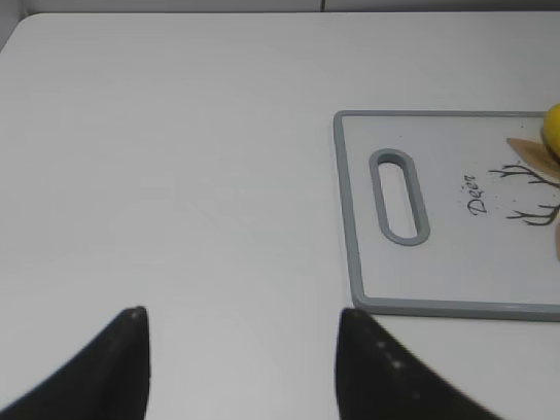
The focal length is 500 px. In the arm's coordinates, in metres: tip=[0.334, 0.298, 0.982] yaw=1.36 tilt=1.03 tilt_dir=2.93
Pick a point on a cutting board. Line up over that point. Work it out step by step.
Cutting board: at (476, 198)
Spot straight below the gripper: below the image
Offset right in the image ≈ 0.206 m
Offset up in the image ≈ 0.231 m
Image right, in the arm's axes = (cos(yaw), sin(yaw)) = (cos(1.36), sin(1.36)) = (0.209, 0.978)
Image up, in the arm's axes = (-sin(yaw), cos(yaw)) = (-0.978, 0.209)
Move = offset right × image right + offset up × image up = 0.206 × (0.209, 0.978) + 0.231 × (-0.978, 0.209) = (-0.183, 0.250) m
New position = tip + move = (0.334, 0.298) + (-0.183, 0.250) = (0.151, 0.548) m
Distance to move = √((-0.183)² + 0.250²) = 0.310 m
Already lined up (within 0.02 m)? 0.310 ≥ 0.02, so no
